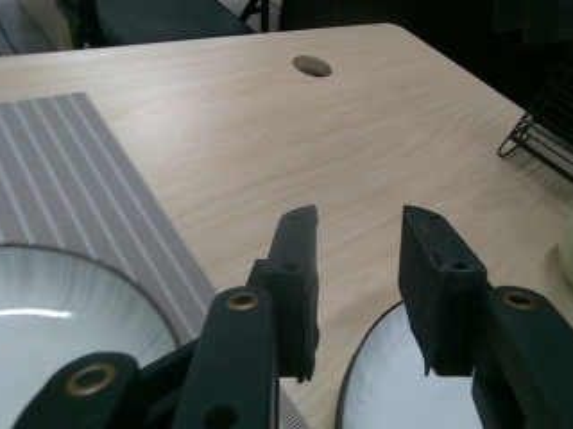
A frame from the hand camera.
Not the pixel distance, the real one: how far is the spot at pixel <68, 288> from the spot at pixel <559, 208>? 430 mm
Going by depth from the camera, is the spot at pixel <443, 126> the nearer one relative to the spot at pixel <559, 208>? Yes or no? no
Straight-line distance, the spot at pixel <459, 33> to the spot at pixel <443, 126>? 909 mm
